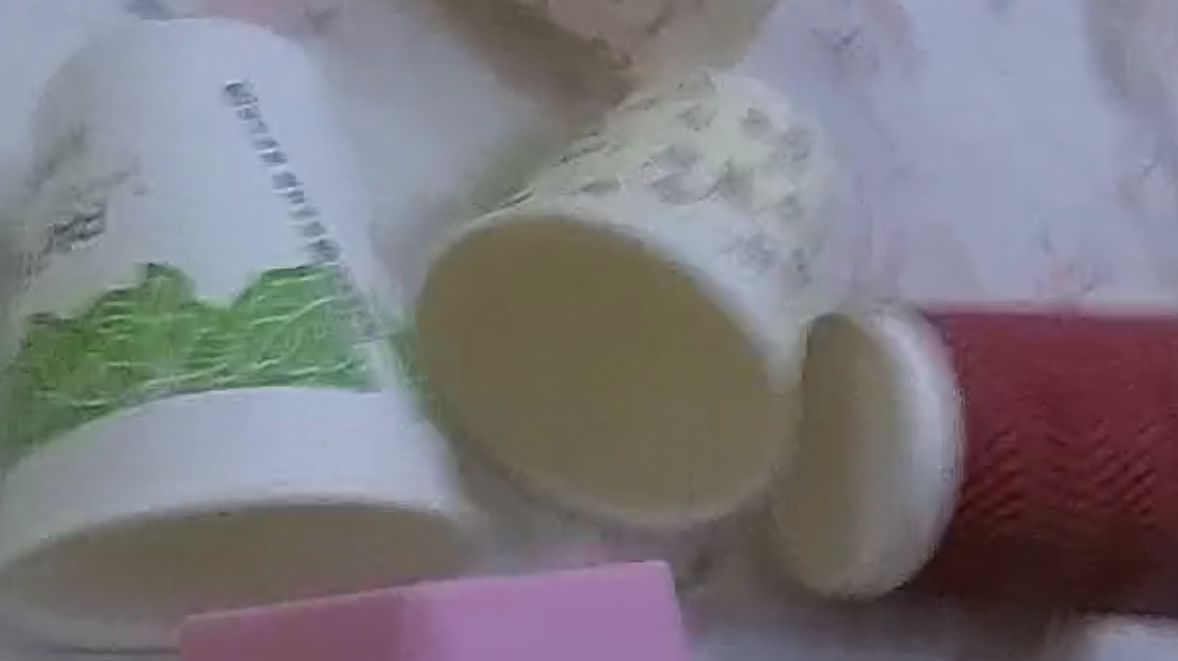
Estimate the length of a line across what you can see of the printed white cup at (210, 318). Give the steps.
Physical span ≈ 5.3 cm
Endpoints: (0, 373), (376, 276)
Span in pixels = sqrt((376 - 0)^2 + (373 - 276)^2) = 388 px
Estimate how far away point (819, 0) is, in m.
0.304
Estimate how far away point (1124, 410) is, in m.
0.224
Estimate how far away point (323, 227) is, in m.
0.161
